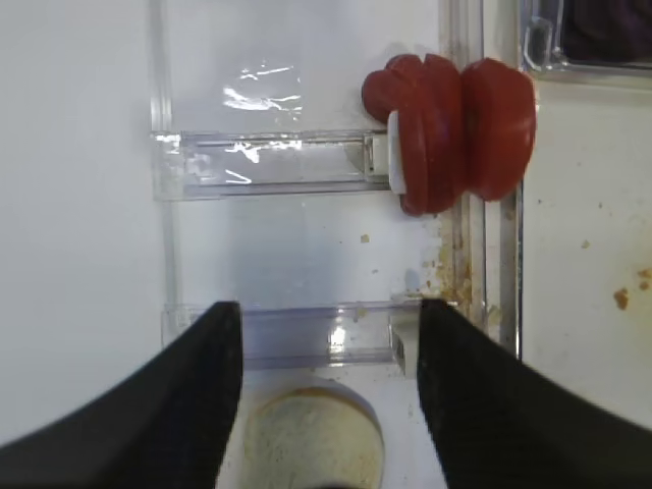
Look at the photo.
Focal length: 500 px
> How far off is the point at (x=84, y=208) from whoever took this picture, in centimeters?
28.9 centimeters
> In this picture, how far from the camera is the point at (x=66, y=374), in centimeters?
29.6 centimeters
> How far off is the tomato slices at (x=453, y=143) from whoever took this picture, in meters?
0.235 meters
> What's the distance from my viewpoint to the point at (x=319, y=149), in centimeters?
28.9 centimeters
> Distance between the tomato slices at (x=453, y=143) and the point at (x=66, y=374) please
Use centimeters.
25.5 centimeters
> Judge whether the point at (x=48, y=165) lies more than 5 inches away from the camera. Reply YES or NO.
YES
